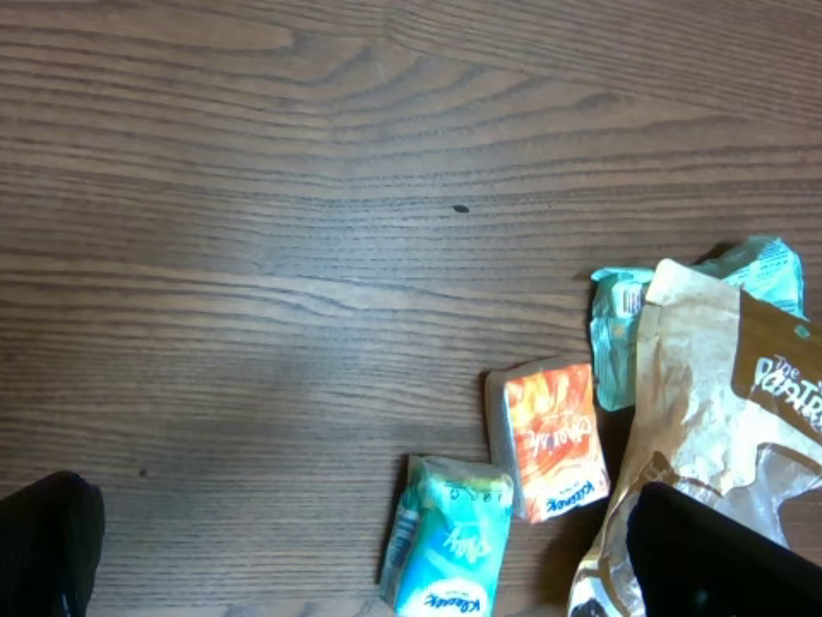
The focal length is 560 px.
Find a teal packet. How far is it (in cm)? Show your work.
Pixel: (452, 521)
Opposite edges: (394, 529), (504, 553)
Span in the image = sqrt((504 - 394)^2 + (553 - 529)^2) = 113 px
Real span ≈ 5.4 cm
Depth = focal length * real span / span in the image = 560 * 5.4 / 113 = 26.8 cm
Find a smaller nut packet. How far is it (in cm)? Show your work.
Pixel: (540, 410)
Opposite edges: (490, 449), (597, 432)
Span in the image = sqrt((597 - 490)^2 + (449 - 432)^2) = 108 px
Real span ≈ 5.5 cm
Depth = focal length * real span / span in the image = 560 * 5.5 / 108 = 28.5 cm
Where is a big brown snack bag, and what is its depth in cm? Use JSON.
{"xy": [773, 413], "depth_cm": 25.7}
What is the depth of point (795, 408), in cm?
25.7
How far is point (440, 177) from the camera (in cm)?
29.1
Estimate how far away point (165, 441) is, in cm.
26.1
